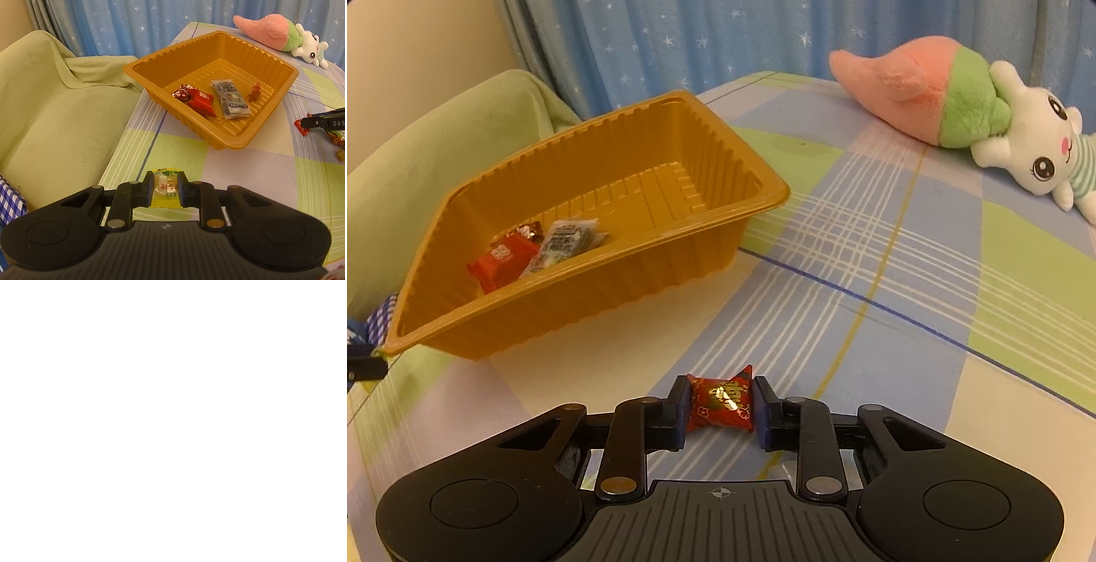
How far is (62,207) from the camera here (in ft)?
0.202

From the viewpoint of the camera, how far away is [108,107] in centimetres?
77.6

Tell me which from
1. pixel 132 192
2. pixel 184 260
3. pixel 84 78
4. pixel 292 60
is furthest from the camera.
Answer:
pixel 84 78

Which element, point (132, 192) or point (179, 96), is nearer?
point (132, 192)

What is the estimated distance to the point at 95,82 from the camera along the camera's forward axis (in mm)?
891

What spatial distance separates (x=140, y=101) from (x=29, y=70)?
0.849 meters

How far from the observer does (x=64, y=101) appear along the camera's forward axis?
828mm

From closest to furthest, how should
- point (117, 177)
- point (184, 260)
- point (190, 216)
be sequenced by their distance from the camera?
point (184, 260) → point (190, 216) → point (117, 177)

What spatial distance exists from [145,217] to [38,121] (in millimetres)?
943

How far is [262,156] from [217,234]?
20.4 centimetres

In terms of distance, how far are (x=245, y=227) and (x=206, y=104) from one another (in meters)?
0.209

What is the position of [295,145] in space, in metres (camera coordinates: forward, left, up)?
(0.232, -0.208, -0.011)

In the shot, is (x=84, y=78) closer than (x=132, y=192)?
No

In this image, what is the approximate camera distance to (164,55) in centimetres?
27.5

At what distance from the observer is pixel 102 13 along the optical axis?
0.682 m

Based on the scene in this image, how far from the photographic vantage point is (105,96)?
827mm

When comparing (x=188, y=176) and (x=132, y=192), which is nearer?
(x=132, y=192)

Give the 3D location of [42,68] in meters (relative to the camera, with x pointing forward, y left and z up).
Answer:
(0.696, 0.749, 0.410)

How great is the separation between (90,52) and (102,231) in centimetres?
114.6

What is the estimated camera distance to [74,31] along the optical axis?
75.7cm

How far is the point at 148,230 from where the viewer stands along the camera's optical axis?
0.190 feet

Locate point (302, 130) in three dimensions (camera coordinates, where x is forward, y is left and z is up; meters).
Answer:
(0.242, -0.238, 0.015)

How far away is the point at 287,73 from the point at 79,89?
3.352 ft
